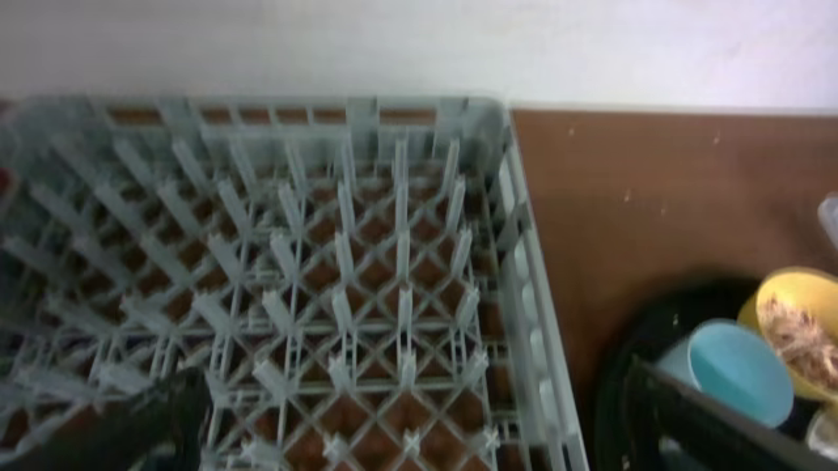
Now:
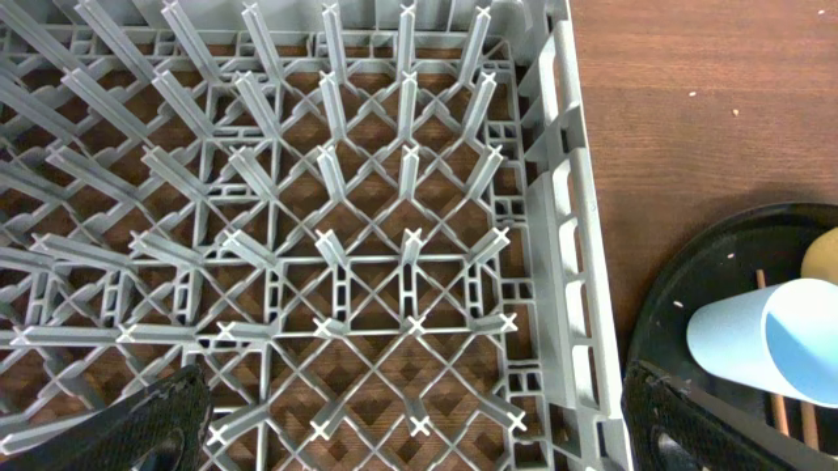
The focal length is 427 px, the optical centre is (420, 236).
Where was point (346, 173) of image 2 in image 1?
[355, 258]
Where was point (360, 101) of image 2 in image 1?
[366, 208]
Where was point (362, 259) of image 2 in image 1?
[366, 327]
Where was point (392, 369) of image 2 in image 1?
[390, 424]
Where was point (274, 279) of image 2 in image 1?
[294, 344]
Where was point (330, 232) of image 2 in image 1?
[342, 294]
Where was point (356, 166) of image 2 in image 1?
[363, 255]
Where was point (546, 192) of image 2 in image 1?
[511, 268]
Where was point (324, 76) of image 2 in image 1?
[340, 186]
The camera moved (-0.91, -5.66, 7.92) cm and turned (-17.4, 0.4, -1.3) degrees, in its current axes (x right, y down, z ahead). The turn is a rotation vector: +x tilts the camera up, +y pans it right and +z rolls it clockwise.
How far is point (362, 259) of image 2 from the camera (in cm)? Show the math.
Same point in image 1: (366, 327)
Lens distortion: small
With the camera's turn undone = (366, 327) rotated by (17.4, -0.4, 1.3) degrees = (363, 195)
Disparity in y = 195 − 259 = -64 px
Pixels from centre = 195 − 236 = -41 px
Depth = (focal length × move down − pixels from centre × move ahead) / disparity = (427 × (-5.66) − (-41) × 7.92) / (-64) = (-2416.82 − (-324.72)) / (-64) = -2092.1 / (-64) = 32.7 cm
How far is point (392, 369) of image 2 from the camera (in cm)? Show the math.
Same point in image 1: (390, 424)
Lens distortion: small
With the camera's turn undone = (390, 424) rotated by (17.4, -0.4, 1.3) degrees = (387, 283)
Disparity in y = 283 − 369 = -86 px
Pixels from centre = 283 − 236 = 47 px
Depth = (focal length × move down − pixels from centre × move ahead) / disparity = (427 × (-5.66) − 47 × 7.92) / (-86) = (-2416.82 − 372.24) / (-86) = -2789.06 / (-86) = 32.4 cm
